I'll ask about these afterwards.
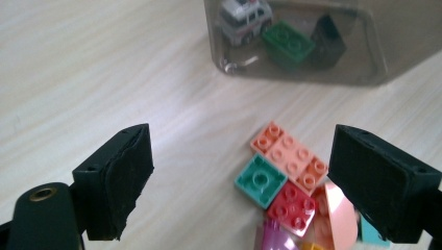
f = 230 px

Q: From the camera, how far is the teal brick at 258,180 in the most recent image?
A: 187 millimetres
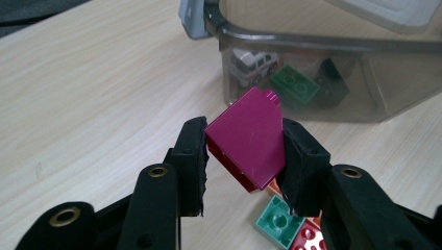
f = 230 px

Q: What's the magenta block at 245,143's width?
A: 32 millimetres
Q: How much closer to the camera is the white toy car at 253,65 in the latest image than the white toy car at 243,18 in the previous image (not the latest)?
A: 52 millimetres
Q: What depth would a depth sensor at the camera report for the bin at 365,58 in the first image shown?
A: 255 millimetres
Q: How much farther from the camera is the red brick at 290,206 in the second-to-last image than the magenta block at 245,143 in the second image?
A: 86 millimetres
